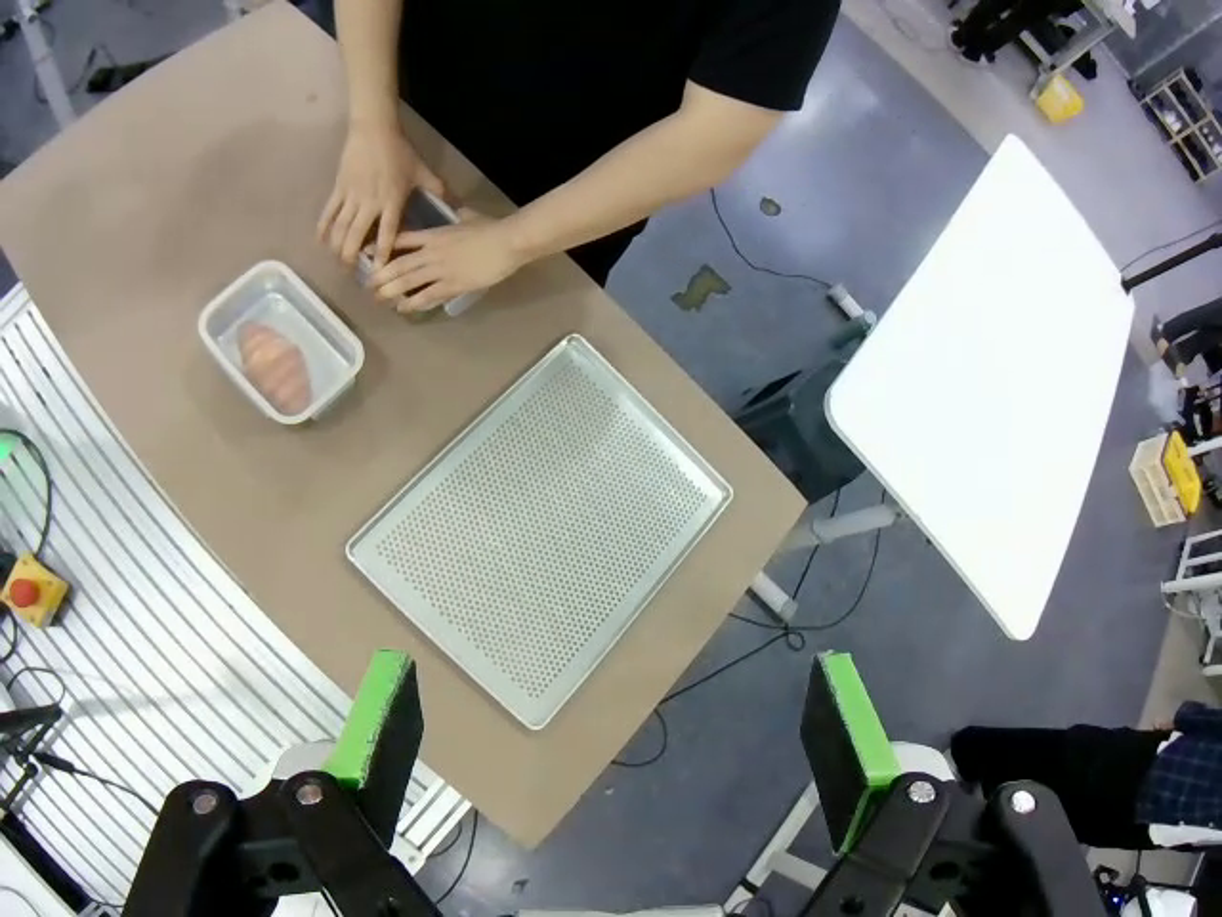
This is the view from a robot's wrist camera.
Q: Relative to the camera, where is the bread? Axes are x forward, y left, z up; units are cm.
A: (71.9, 38.7, 12.7)
